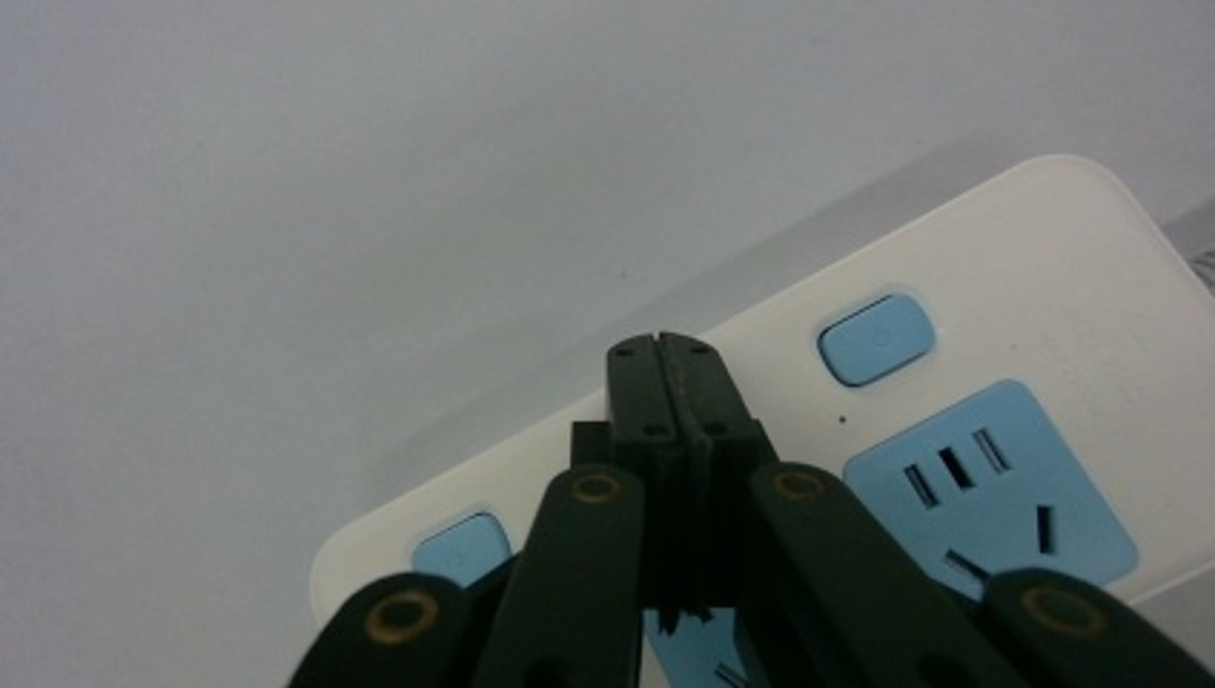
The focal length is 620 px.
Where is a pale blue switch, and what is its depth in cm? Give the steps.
Location: (884, 336)
Opposite edges: (829, 364), (926, 315)
Apparent size = √((926 - 829)² + (364 - 315)²) = 109 px
Real size ≈ 1.9 cm
Distance = focal length × real size / apparent size = 620 × 1.9 / 109 = 10.8 cm
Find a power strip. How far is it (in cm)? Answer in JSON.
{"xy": [1053, 290], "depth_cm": 10.7}
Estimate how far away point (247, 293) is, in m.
0.164
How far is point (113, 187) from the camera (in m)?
0.176
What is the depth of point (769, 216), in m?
0.146
